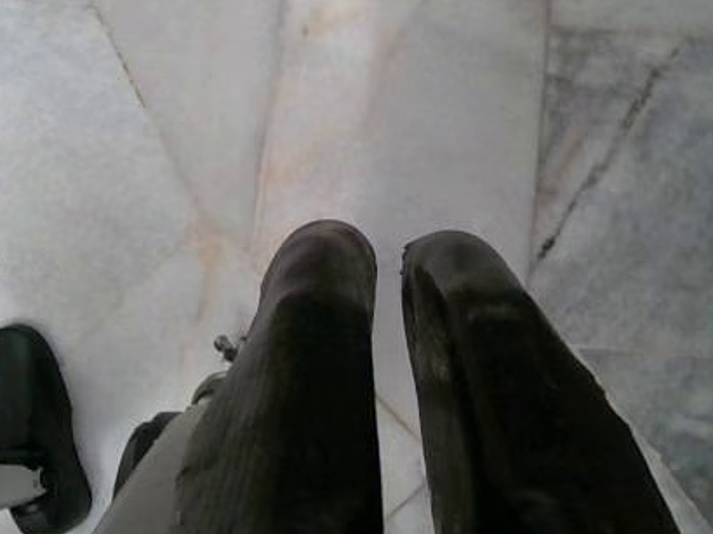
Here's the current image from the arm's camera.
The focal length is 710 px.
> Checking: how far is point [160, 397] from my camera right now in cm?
Approximately 65.8 centimetres.
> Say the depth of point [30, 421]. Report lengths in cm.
63.3 centimetres, roughly.
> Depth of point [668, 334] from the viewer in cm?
I'd estimate 66.5 centimetres.
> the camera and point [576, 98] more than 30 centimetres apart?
Yes.
